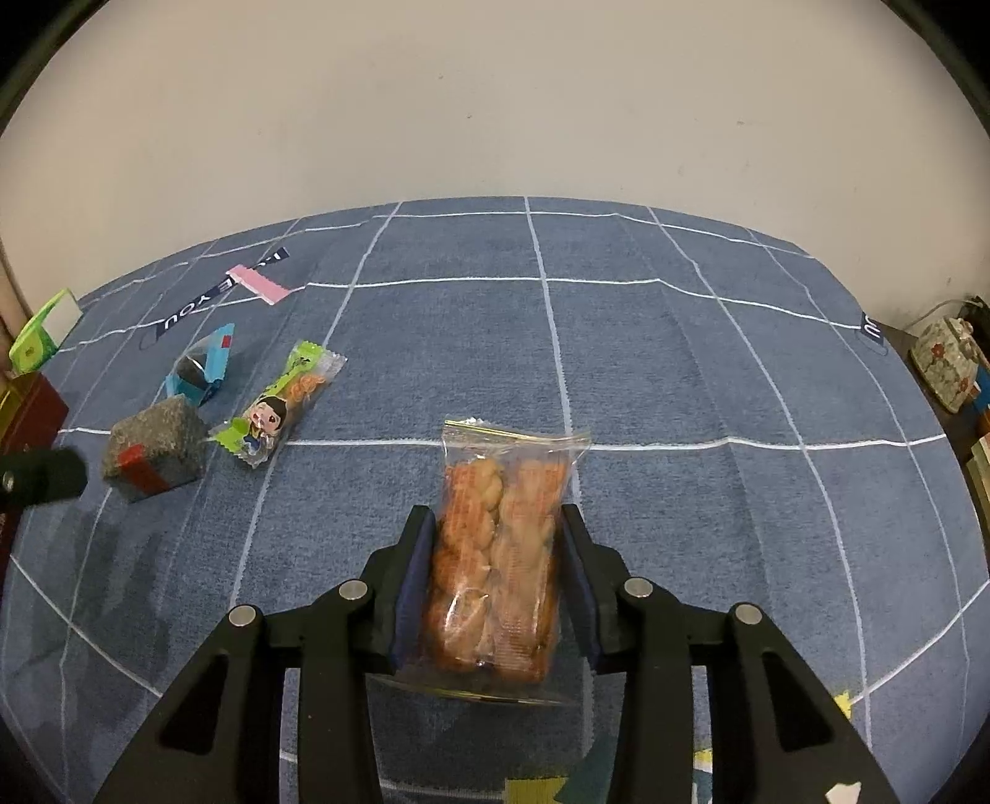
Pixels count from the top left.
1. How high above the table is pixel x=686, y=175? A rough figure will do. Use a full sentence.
Measured up from the table, pixel x=686, y=175 is at 4 centimetres.
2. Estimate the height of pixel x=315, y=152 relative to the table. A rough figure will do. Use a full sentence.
Relative to the table, the height of pixel x=315, y=152 is 7 centimetres.
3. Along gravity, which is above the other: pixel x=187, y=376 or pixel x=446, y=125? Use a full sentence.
Of pixel x=187, y=376 and pixel x=446, y=125, pixel x=446, y=125 is higher.
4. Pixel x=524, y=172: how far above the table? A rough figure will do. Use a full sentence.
Measured up from the table, pixel x=524, y=172 is at 3 centimetres.
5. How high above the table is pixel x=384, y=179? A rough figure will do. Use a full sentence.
Measured up from the table, pixel x=384, y=179 is at 3 centimetres.
